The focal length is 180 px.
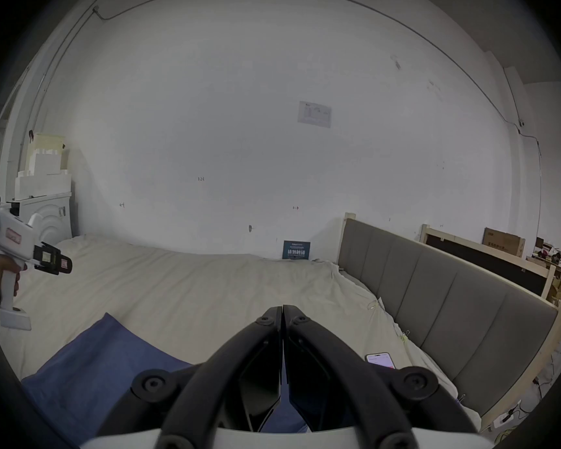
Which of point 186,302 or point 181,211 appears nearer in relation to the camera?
point 186,302

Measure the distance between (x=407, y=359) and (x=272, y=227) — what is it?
0.977 m

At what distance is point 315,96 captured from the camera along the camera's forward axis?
102.7cm

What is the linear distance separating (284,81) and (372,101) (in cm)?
65.6

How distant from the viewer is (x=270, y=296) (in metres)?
0.686

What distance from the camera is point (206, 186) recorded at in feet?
3.490

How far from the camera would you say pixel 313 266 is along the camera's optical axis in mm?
1035

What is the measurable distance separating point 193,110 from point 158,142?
301 millimetres

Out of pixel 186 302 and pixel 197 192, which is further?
pixel 197 192

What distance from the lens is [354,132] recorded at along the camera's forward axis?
3.601 ft

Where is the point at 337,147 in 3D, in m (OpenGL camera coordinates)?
(0.370, 0.510, -1.106)

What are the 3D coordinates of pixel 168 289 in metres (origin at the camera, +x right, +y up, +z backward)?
(-0.446, -0.253, -0.617)

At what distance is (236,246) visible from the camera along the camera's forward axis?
1149 mm

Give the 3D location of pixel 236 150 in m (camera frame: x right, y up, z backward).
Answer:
(-0.271, 0.446, -1.046)

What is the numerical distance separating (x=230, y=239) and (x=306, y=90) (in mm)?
1107

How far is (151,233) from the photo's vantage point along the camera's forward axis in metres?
1.066

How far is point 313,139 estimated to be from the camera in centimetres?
108.3

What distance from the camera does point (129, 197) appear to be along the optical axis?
3.297 ft

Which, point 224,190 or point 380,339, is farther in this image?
point 224,190

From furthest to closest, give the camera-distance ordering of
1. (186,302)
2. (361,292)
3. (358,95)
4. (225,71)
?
(358,95) > (225,71) > (361,292) > (186,302)

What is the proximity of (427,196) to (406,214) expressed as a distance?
31.2cm

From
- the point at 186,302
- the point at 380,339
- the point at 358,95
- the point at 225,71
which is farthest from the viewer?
the point at 358,95

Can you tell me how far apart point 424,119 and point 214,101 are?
169.6 cm
